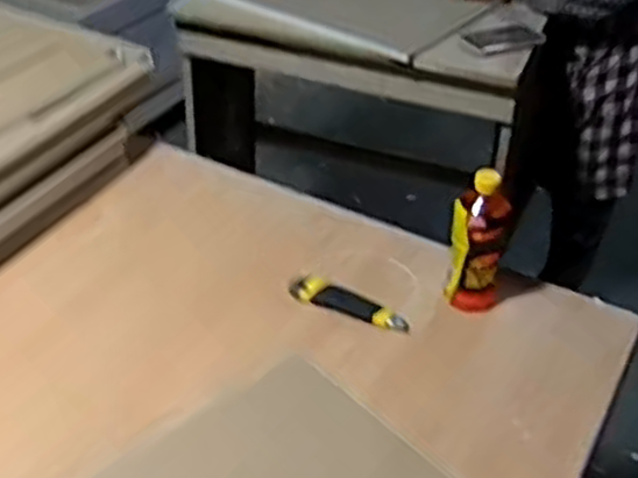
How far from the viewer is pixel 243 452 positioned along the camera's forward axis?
100.5 cm

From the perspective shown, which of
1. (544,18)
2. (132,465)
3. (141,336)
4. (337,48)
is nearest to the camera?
(132,465)

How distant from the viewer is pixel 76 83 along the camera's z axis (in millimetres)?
1384

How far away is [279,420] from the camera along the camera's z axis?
1003mm

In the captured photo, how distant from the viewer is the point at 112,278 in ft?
3.795

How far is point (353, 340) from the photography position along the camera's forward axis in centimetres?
110.9

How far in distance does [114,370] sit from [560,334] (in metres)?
0.572

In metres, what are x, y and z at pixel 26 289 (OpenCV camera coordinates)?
(-0.361, 0.063, 1.118)

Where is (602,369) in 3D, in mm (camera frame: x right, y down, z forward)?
(370, 170, 1108)

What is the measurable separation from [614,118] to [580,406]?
1.210 meters

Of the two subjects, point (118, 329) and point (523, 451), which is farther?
point (118, 329)

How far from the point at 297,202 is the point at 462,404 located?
43.7 cm

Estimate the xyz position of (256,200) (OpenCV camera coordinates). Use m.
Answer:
(-0.092, -0.057, 1.335)

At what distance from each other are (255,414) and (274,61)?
97.4 centimetres

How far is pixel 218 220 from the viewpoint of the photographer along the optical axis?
1.286 metres

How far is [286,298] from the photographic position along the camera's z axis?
1.163 meters

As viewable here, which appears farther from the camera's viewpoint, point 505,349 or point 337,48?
point 337,48

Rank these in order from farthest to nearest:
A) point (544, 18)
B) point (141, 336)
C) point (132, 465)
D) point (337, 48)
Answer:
point (544, 18), point (337, 48), point (141, 336), point (132, 465)

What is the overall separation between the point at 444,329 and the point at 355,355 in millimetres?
127

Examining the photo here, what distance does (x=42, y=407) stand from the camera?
1.020m

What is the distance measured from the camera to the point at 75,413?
1.023 metres

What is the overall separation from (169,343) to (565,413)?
0.498 meters

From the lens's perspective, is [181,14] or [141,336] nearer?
[141,336]
